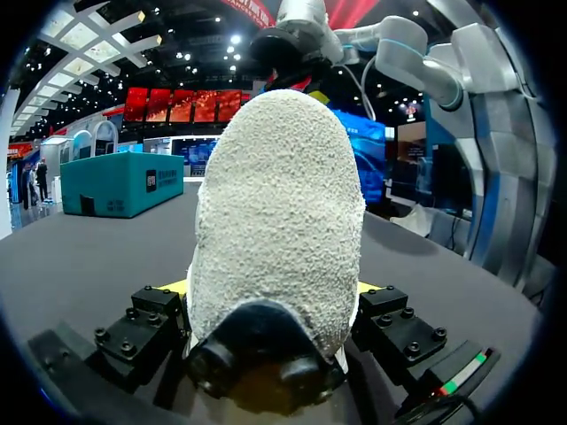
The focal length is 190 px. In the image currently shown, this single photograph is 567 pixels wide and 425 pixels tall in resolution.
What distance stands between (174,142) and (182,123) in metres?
0.67

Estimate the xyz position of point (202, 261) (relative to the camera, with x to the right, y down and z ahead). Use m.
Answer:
(-0.027, 0.019, 0.064)

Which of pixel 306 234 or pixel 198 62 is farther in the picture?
pixel 198 62

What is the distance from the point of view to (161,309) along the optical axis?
61mm

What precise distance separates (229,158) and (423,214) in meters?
2.24

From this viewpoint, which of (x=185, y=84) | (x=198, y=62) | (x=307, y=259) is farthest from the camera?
(x=185, y=84)

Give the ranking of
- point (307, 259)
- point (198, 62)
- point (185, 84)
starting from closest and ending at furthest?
point (307, 259), point (198, 62), point (185, 84)

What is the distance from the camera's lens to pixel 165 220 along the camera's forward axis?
12.83 inches

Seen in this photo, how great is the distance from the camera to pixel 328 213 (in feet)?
0.21

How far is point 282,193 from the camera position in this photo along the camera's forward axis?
64 millimetres

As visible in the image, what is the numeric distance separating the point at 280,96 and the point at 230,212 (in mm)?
52

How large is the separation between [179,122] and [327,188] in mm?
6669

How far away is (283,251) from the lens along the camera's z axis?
6.1cm

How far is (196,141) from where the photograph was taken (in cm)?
557.8

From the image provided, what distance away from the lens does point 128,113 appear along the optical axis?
4.39m

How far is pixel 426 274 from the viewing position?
16.8cm

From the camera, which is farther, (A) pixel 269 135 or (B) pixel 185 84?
(B) pixel 185 84

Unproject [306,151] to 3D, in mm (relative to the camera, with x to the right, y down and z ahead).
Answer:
(11, -22, 66)

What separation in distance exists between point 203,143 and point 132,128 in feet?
9.26

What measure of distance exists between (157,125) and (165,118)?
1.193 feet

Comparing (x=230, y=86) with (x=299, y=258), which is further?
(x=230, y=86)

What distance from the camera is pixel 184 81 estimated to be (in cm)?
465.1

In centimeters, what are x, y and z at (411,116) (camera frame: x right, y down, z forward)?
(369.7, -257.8, 363.0)
